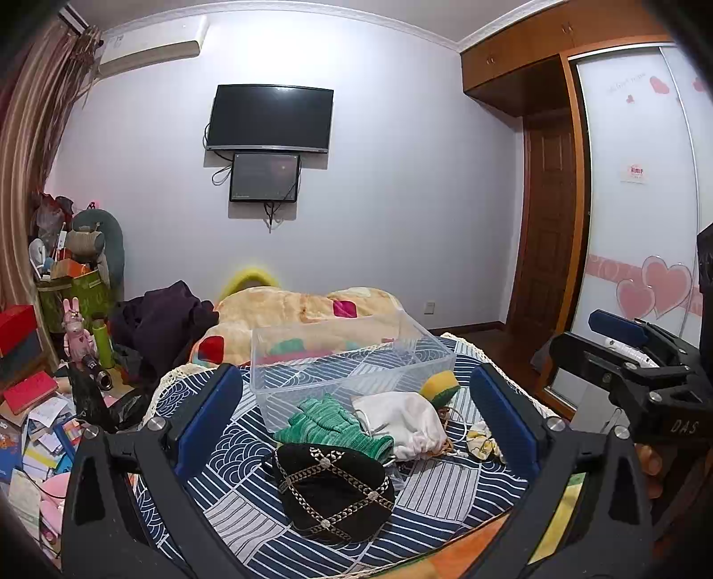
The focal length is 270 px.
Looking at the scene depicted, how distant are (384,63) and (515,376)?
2417 mm

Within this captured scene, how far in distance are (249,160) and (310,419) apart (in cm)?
151.1

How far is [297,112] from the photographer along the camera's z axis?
136.0 centimetres

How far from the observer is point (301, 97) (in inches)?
52.66

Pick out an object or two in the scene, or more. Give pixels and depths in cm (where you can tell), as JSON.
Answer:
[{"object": "beige blanket", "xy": [303, 307], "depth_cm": 90.2}, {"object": "yellow-green sponge", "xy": [439, 387], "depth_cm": 29.3}, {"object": "white drawstring pouch", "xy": [406, 423], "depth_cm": 26.2}, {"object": "wooden door", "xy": [548, 222], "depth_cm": 179.8}, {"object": "empty clear plastic box", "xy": [348, 360]}, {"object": "blue patterned cloth", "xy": [250, 530]}]

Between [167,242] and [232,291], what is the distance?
0.53m

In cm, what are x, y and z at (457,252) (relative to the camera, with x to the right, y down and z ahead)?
(78.9, -28.5, 204.7)

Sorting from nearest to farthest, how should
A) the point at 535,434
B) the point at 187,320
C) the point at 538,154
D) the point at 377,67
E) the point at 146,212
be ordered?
the point at 535,434 → the point at 187,320 → the point at 146,212 → the point at 377,67 → the point at 538,154

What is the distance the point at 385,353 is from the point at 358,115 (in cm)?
163.9

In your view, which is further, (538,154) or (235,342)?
(538,154)

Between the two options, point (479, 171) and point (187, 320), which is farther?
point (479, 171)

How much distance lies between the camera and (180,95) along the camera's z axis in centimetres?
112.8

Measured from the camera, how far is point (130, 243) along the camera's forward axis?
1.27 metres

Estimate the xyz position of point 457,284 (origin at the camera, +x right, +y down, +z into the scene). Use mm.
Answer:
(817, -33, 2131)

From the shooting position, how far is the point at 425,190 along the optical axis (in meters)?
1.82

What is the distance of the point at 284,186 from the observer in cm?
145.7

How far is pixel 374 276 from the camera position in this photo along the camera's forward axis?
73.70 inches

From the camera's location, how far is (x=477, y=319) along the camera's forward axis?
2.31m
